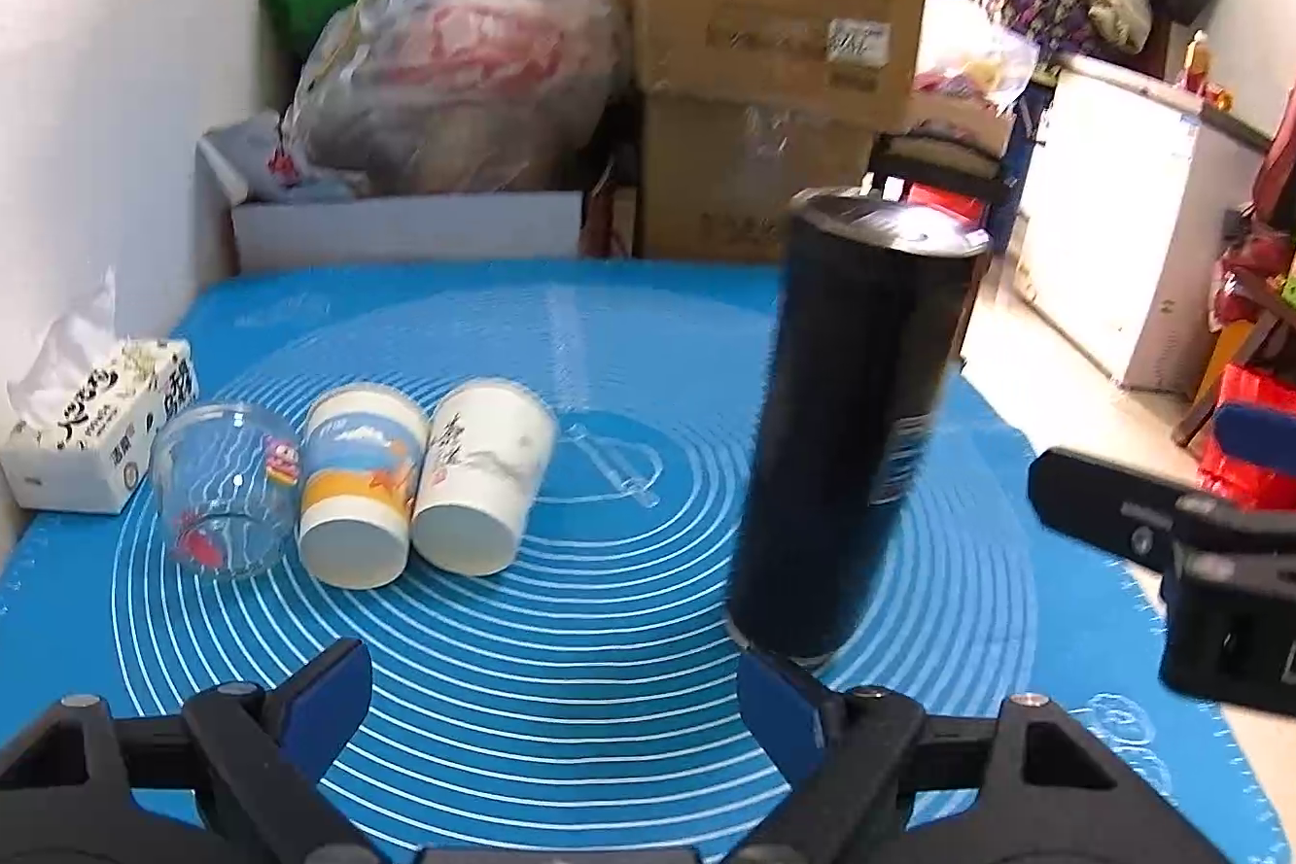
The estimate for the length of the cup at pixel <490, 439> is 101 mm.
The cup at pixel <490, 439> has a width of 56 mm.
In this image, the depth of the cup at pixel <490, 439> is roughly 347 mm.
